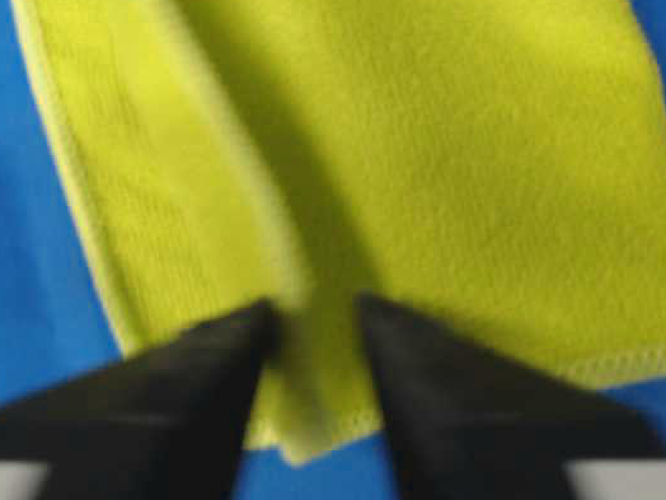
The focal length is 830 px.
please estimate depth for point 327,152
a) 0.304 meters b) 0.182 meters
b
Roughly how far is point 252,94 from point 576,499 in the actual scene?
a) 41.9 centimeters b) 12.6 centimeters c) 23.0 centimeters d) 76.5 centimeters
b
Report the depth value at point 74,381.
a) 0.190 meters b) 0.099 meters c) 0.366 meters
b
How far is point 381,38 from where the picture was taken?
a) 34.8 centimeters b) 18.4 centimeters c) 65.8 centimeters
b
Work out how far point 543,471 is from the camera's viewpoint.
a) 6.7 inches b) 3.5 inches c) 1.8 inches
b
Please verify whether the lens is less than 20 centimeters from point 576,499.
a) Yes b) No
a
